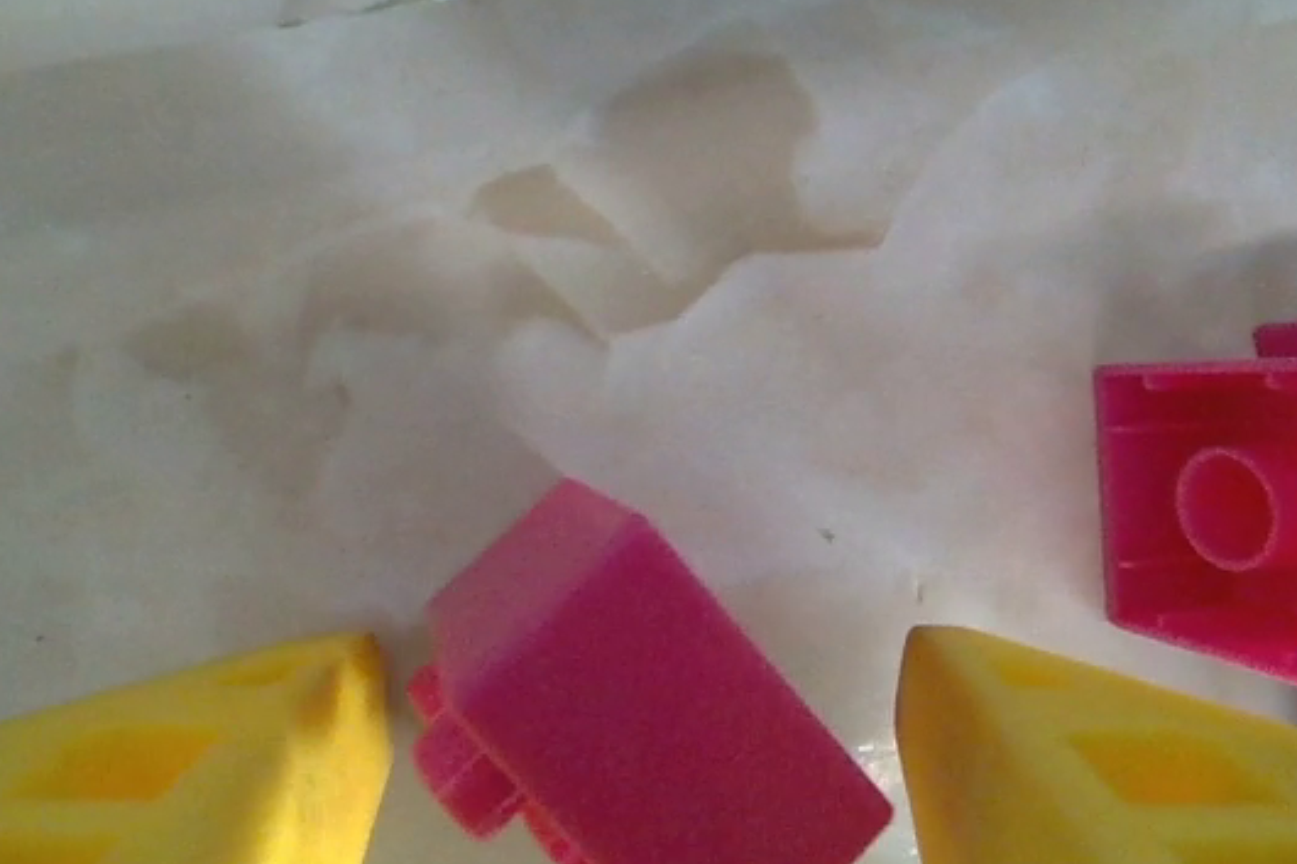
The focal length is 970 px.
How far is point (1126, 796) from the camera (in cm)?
7.3
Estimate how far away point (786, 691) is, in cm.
7.4
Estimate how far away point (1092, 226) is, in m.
0.119
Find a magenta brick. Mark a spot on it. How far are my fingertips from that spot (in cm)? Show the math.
Where the fingertips would meet: pixel (640, 672), depth ≈ 9.4 cm
Magenta brick: pixel (1266, 485), depth ≈ 9.7 cm
Forward = object depth - fingertip depth = 9.7 - 9.4 = 0.3 cm
Right of the fingertips ≈ 6.4 cm
Down from the fingertips ≈ -1.7 cm
Straight-line distance = √(forward² + right² + down²) = √(0.3² + 6.4² + (-1.7)²) = 6.6 cm
